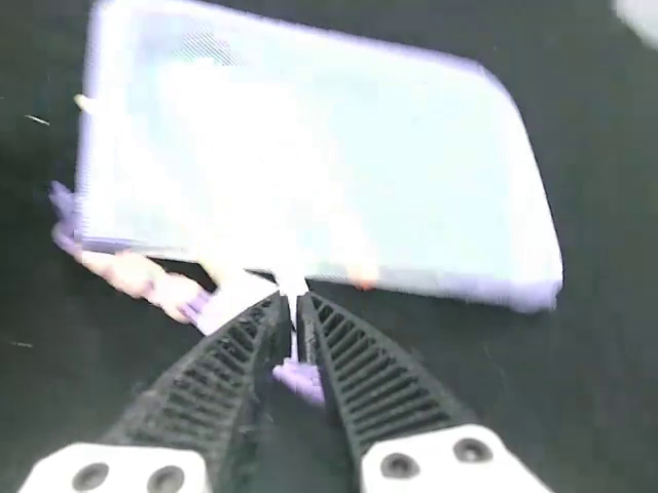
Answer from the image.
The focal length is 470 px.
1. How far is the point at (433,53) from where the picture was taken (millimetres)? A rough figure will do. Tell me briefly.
The camera is 296 mm from the point at (433,53).
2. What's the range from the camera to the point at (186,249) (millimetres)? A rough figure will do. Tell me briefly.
It's about 196 mm away.
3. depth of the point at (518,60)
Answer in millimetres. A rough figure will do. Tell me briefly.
316 mm, roughly.
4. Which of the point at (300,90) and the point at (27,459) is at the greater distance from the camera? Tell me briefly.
My answer is the point at (300,90).
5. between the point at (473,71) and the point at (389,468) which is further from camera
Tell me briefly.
The point at (473,71).
